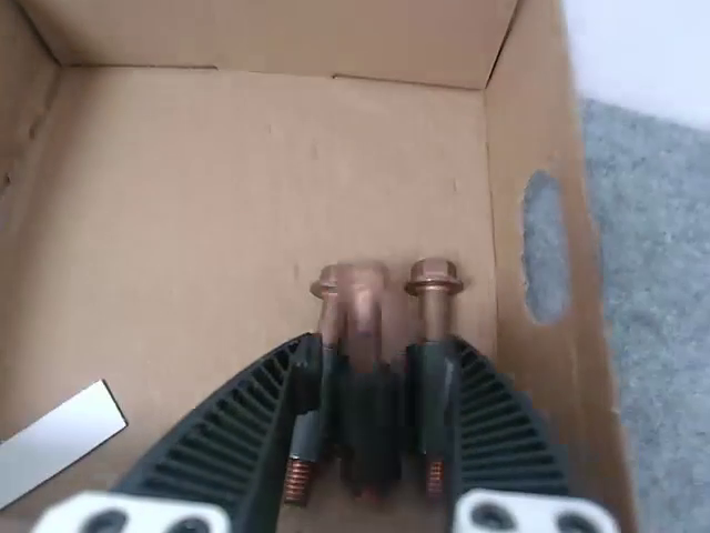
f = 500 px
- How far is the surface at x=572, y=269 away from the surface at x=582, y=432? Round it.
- 4 centimetres
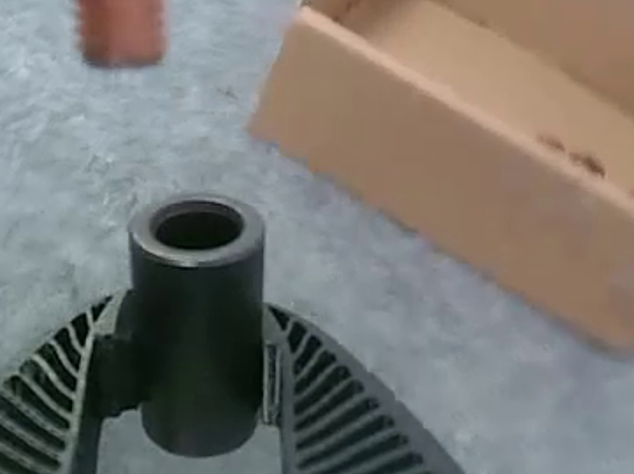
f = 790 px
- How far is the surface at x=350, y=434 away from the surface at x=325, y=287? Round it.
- 22 centimetres
